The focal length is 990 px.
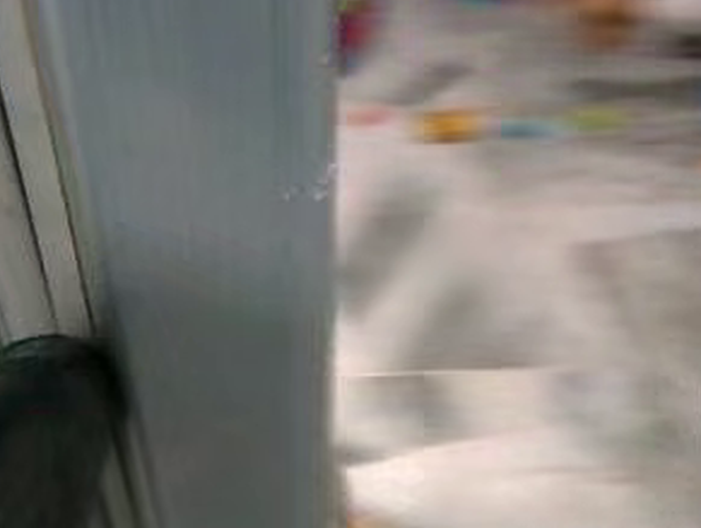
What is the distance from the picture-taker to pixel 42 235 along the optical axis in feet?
0.306

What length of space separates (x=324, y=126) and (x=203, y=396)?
3.2cm

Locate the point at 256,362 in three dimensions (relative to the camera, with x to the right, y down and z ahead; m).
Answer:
(-0.010, 0.011, 0.104)

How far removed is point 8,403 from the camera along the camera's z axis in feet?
0.249

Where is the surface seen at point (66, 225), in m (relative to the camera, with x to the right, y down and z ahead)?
(-0.027, -0.003, 0.092)

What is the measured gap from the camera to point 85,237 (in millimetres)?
91

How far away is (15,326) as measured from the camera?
0.337 feet

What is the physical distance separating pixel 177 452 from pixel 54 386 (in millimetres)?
27

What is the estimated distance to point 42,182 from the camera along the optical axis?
0.089 m

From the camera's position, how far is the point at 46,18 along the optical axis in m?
0.079

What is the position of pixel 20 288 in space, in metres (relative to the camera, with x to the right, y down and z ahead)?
(-0.034, 0.003, 0.099)

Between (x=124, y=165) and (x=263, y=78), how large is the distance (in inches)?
0.57

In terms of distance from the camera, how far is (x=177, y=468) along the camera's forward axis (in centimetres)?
11.0

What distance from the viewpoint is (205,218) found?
93 millimetres

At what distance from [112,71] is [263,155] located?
16mm

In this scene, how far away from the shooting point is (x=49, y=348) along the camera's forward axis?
9.0 cm
